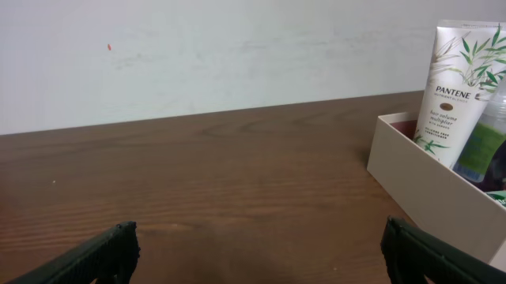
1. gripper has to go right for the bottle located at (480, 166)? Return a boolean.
true
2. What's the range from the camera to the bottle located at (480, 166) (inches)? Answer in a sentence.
The camera is separated from the bottle located at (480, 166) by 12.7 in.
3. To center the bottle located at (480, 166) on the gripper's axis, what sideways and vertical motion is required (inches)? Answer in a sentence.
To center the bottle located at (480, 166) on the tool axis, the gripper moves 11.3 in to the right and 3.8 in down.
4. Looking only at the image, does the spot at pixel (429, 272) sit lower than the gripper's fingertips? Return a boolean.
True.
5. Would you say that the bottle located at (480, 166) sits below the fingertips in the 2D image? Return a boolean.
False.
